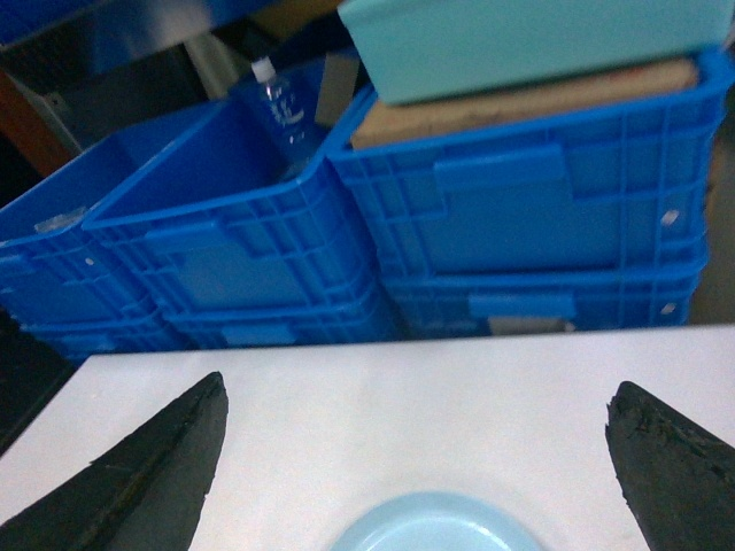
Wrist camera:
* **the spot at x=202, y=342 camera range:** 64.1 cm
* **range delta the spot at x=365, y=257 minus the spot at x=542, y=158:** 15.6 cm
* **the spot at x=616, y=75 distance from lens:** 37.8 cm
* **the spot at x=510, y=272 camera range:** 45.9 cm
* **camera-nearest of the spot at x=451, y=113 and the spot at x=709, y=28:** the spot at x=709, y=28
